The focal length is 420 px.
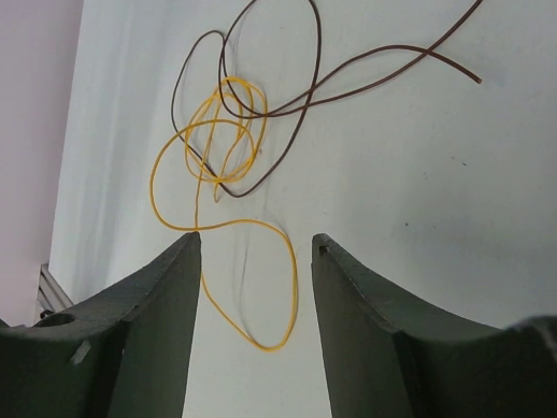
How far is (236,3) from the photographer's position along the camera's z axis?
334 mm

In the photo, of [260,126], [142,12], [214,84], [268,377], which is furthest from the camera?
[142,12]

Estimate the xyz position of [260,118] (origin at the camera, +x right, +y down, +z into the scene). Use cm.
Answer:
(-1.3, -6.5, 29.9)

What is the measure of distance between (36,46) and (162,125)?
471 millimetres

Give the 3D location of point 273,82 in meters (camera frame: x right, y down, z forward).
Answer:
(-0.004, -0.088, 0.290)

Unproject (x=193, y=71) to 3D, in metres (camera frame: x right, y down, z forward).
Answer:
(-0.080, -0.128, 0.382)

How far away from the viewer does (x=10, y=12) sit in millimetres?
676

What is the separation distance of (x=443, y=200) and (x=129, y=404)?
0.16m

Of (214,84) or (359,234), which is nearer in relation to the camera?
(359,234)

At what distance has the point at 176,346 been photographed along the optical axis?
0.10 meters

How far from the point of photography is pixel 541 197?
0.16 m

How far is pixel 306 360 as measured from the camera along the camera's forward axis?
249 mm

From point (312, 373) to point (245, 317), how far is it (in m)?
0.07

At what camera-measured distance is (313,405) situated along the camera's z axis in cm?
24.3

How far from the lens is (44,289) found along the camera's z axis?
74.9 cm

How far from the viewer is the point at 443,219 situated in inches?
7.56

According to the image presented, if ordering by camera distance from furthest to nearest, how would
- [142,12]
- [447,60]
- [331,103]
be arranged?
1. [142,12]
2. [331,103]
3. [447,60]

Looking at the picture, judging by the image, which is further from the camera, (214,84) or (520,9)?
(214,84)

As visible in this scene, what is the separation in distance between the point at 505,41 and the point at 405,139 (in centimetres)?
5.8

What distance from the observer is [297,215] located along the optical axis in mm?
264

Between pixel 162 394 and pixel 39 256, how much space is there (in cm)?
80.8

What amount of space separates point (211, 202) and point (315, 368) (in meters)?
0.16

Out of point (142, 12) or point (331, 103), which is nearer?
point (331, 103)
